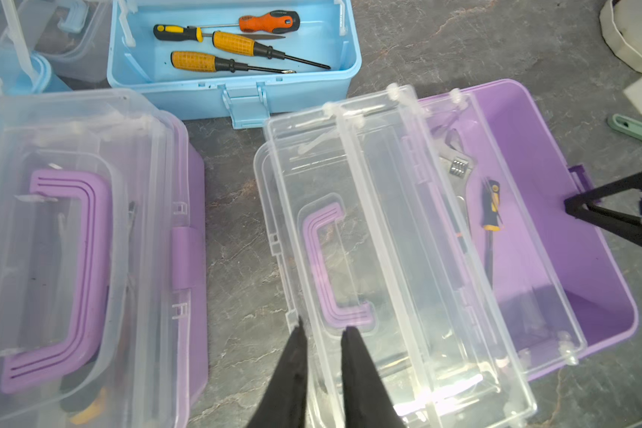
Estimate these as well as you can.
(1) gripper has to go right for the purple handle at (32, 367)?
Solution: No.
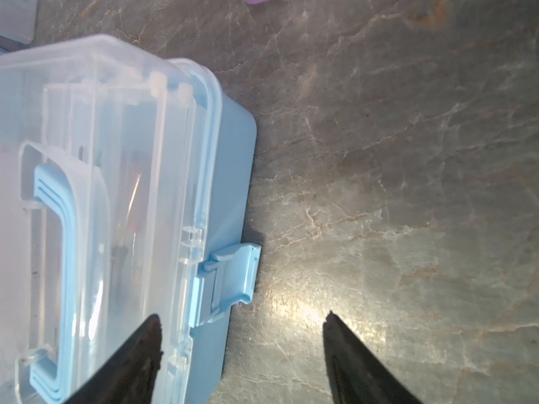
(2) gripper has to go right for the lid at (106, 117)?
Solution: No.
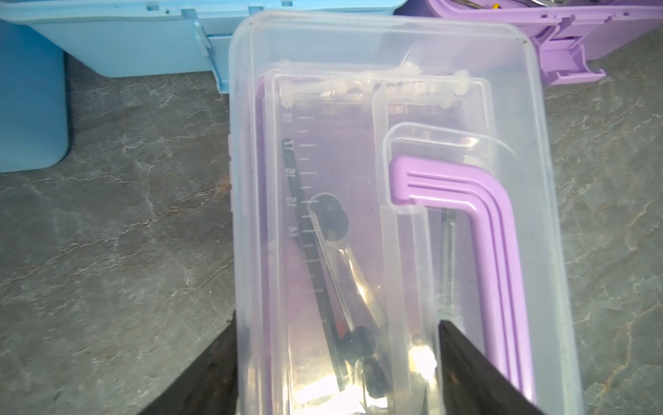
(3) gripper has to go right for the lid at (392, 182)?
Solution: Yes.
